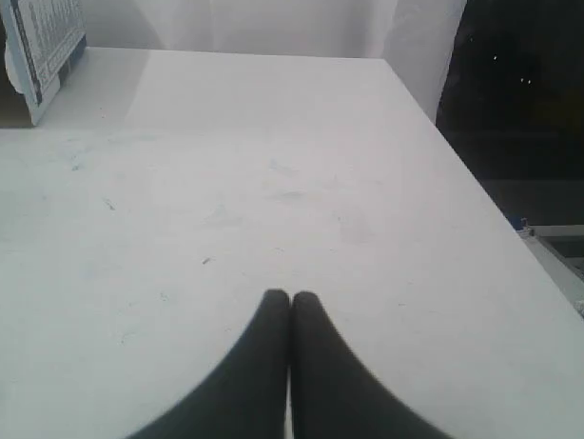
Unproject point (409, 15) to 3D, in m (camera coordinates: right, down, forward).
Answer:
(0.184, -0.318, 0.747)

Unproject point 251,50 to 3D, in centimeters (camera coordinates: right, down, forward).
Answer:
(-6.2, -26.2, 74.3)

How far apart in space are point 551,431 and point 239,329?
0.603ft

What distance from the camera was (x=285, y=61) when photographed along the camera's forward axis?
67.4 cm

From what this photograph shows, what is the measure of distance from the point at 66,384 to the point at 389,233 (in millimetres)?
249

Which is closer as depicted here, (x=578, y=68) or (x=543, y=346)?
(x=543, y=346)

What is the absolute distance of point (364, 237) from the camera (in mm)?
385

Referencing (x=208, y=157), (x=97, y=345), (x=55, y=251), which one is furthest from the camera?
(x=208, y=157)

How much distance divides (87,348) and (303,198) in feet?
0.682

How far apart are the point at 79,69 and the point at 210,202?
331 millimetres

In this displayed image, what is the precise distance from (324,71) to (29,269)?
45.6 cm

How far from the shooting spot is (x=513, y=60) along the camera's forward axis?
146.6 centimetres

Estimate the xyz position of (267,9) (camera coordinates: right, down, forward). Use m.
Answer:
(-0.036, -0.312, 0.708)

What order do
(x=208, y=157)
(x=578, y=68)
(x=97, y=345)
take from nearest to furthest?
(x=97, y=345)
(x=208, y=157)
(x=578, y=68)

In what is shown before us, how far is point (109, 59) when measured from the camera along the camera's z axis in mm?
639

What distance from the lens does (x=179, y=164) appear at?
45.1 cm

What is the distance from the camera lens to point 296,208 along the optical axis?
410 mm

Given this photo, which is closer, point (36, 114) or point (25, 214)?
point (25, 214)

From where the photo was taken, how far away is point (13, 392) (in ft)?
0.878

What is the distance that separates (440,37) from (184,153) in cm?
52.1

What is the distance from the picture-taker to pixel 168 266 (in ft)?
1.138

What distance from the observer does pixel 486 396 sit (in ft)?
0.924

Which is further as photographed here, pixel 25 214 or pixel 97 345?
pixel 25 214
